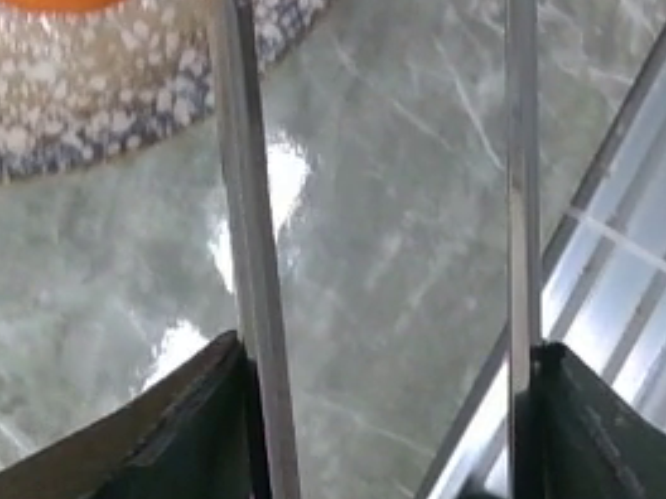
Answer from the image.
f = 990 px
Query: Please compute the straight-line distance between the spot at pixel x=621, y=34 and the spot at pixel x=306, y=381. (Unit: cm)
Result: Approx. 16.5 centimeters
Query: Estimate depth: the spot at pixel x=445, y=364. (Unit: cm)
Result: Approx. 35.8 centimeters
Query: The spot at pixel x=306, y=381 and the spot at pixel x=112, y=124: which is further from the camera?
Result: The spot at pixel x=306, y=381
Query: Estimate the distance between the camera and the spot at pixel x=621, y=34. (Unit: cm)
Result: Approx. 34.0 centimeters
Query: How far is the spot at pixel x=167, y=384 from me, looking through this camera (cm)?
Result: Approx. 12.2 centimeters
Query: Along the viewing direction, how far away is the spot at pixel x=152, y=28 (cm)?
Result: Approx. 29.6 centimeters
Query: Report the point-to-point distance between the spot at pixel x=112, y=124 and the spot at pixel x=445, y=364. (Unit: cm)
Result: Approx. 14.6 centimeters
